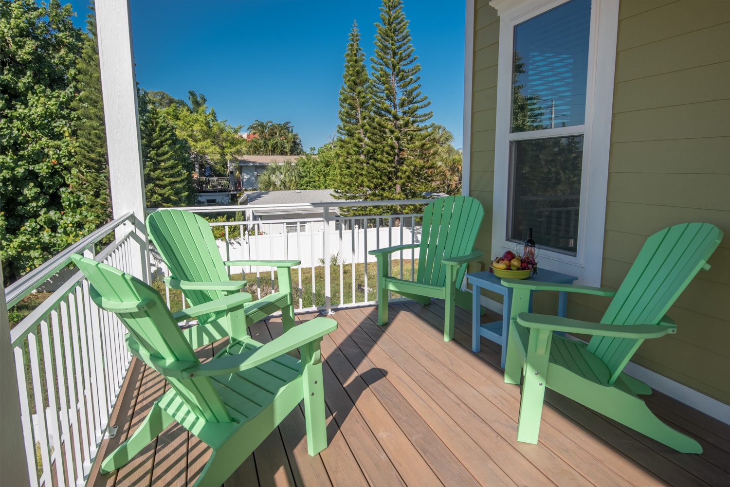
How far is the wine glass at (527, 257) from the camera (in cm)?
304.3
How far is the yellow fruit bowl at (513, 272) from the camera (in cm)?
278.1
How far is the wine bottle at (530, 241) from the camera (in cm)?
297.0
